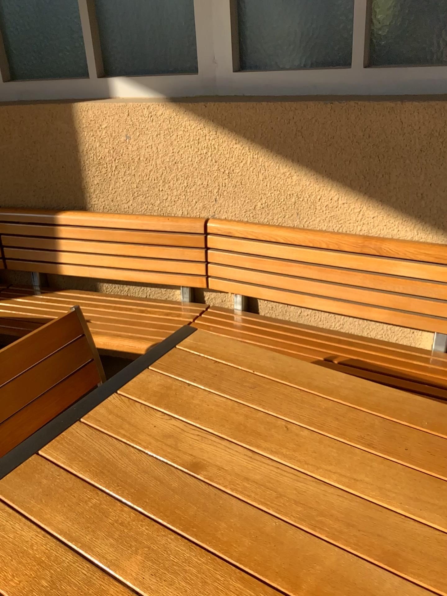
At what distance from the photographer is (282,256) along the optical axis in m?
1.96

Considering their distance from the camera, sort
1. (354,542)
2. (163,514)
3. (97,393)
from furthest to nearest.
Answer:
(97,393), (163,514), (354,542)

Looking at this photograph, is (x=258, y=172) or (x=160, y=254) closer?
(x=258, y=172)

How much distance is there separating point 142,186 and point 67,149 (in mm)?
384

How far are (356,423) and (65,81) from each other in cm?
201

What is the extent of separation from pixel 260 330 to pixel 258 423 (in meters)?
0.95

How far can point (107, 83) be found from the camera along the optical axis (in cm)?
219

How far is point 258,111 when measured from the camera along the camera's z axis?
1.84 meters

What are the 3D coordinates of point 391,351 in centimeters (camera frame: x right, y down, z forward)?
(60, 20, 180)

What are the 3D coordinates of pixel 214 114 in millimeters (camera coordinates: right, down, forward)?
(-39, -700, 1913)

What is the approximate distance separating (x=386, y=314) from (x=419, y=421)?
0.84m

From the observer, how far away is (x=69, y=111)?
84.5 inches

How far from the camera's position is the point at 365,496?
877 mm

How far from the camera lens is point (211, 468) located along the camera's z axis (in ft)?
3.11

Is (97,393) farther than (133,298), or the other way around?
(133,298)

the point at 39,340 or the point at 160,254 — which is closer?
the point at 39,340

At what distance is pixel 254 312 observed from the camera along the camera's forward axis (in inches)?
87.4

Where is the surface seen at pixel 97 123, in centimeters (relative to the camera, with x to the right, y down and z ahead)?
(-54, -74, 213)

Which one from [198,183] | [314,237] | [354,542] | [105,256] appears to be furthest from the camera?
[105,256]

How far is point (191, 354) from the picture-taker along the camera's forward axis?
130cm

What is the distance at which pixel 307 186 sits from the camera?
6.17 feet

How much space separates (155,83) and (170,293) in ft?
3.01

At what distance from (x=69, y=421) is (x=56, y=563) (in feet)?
1.32
